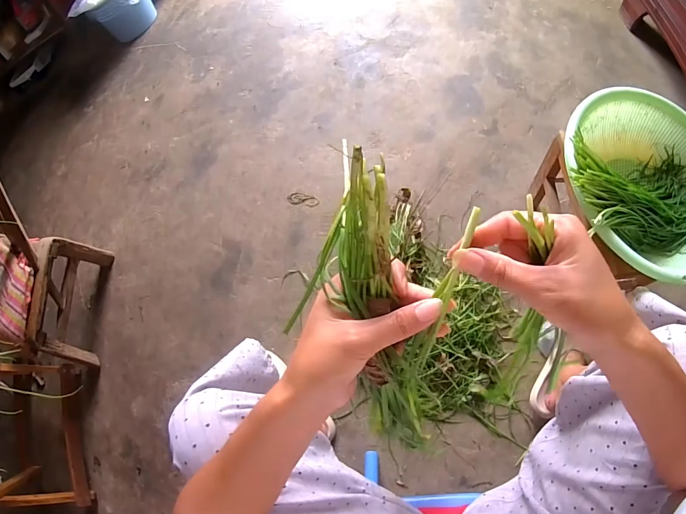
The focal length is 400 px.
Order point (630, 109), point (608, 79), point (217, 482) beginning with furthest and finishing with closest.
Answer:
1. point (608, 79)
2. point (630, 109)
3. point (217, 482)

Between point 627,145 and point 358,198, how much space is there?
602 millimetres

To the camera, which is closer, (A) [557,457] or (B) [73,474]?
(A) [557,457]

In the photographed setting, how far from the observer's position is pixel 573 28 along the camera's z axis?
0.978 meters

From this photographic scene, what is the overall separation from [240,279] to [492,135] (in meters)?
0.721

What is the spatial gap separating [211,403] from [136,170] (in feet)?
3.167

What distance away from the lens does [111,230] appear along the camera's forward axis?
1.040 meters

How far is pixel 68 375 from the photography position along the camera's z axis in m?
0.890

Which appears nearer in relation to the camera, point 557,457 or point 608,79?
point 557,457

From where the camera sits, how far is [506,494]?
1.504 feet

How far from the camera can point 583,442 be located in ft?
1.175

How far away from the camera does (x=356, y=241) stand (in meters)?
0.249

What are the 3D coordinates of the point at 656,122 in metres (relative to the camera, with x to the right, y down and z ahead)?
(0.532, -0.251, 0.497)

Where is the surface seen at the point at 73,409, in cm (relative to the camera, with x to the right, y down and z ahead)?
(-74.3, 38.3, 81.6)

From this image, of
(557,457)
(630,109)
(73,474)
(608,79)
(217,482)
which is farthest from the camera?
(608,79)

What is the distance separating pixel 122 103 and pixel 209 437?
4.265 ft

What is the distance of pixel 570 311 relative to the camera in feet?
0.664

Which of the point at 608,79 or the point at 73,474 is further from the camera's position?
the point at 608,79

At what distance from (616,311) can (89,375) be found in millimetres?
1176

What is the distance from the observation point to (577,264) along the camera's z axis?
20.6 centimetres

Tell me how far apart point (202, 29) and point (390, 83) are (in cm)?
78.3

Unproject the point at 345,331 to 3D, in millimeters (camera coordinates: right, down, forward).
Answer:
(1, 48, 253)

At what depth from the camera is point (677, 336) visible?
287mm
